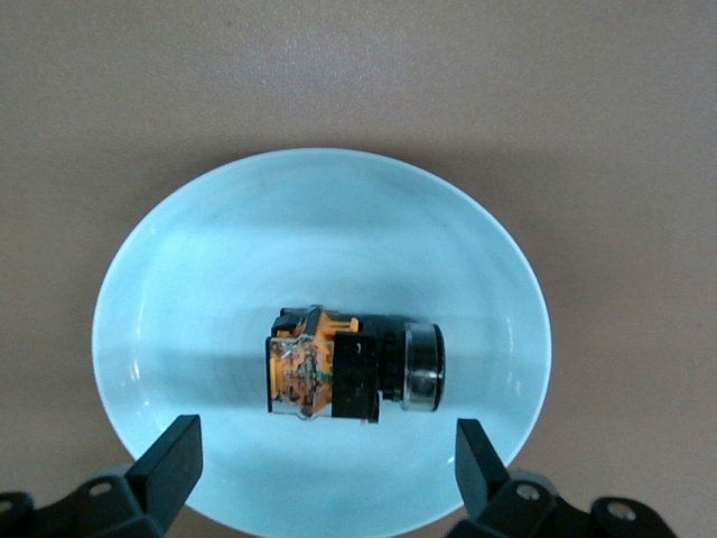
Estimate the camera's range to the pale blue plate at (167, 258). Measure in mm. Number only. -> 170
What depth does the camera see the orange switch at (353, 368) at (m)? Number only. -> 0.166
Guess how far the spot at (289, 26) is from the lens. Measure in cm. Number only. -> 15.0
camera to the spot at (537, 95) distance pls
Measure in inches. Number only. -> 6.3
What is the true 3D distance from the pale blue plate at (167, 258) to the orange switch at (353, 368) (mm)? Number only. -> 85
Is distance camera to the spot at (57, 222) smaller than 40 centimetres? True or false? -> True
